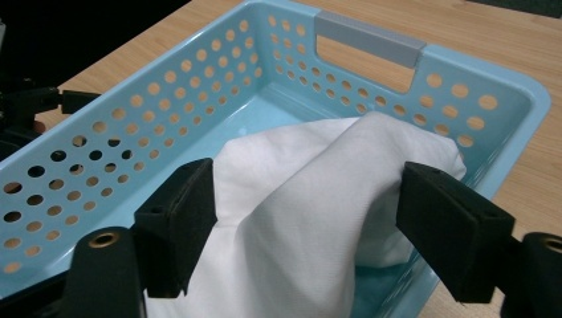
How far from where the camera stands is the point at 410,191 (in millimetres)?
90

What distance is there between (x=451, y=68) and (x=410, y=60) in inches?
0.92

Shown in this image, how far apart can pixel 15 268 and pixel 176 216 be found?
0.209 meters

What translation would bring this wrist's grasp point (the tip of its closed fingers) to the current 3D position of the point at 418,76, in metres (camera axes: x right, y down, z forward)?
(0.074, -0.056, 0.059)

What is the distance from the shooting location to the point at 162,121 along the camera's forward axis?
0.729ft

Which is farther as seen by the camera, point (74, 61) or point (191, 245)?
point (74, 61)

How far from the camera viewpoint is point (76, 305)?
0.046 m

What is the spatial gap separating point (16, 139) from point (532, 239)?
275mm

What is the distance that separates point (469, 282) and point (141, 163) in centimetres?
22.5

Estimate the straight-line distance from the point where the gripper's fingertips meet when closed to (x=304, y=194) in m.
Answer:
0.030

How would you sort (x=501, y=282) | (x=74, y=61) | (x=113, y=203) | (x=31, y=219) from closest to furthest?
1. (x=501, y=282)
2. (x=31, y=219)
3. (x=113, y=203)
4. (x=74, y=61)

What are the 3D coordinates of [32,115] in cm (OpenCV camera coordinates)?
(-21.4, -3.7, 24.7)

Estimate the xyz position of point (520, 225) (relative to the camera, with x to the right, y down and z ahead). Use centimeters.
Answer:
(15.0, 4.2, 17.8)

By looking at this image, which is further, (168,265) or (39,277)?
(39,277)

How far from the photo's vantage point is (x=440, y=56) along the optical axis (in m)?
0.157

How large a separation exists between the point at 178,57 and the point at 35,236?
0.516 ft

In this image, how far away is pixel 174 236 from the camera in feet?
0.223

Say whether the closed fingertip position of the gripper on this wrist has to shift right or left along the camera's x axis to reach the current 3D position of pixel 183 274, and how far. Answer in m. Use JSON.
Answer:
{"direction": "left", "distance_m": 0.034}

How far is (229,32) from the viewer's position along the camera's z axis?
8.96 inches

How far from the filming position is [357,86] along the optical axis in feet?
0.695

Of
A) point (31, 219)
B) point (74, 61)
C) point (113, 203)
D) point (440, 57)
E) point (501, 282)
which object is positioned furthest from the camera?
point (74, 61)

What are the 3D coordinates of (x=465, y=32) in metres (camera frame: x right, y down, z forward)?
(0.187, -0.128, 0.288)

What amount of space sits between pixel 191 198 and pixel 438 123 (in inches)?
6.44

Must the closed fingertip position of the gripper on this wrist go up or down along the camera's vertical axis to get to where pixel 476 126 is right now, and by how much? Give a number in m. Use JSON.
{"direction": "up", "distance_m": 0.025}

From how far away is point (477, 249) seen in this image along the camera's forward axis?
0.065 meters

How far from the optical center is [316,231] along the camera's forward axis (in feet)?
0.258

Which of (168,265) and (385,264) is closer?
(168,265)
